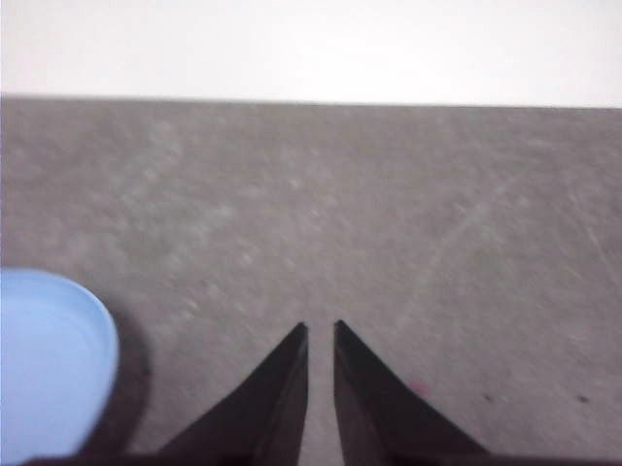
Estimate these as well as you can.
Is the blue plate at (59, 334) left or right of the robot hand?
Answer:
left
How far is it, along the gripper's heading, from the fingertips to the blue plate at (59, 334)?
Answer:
approx. 133 millimetres
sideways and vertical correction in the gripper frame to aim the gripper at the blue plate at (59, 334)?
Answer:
left: 165 millimetres; down: 90 millimetres
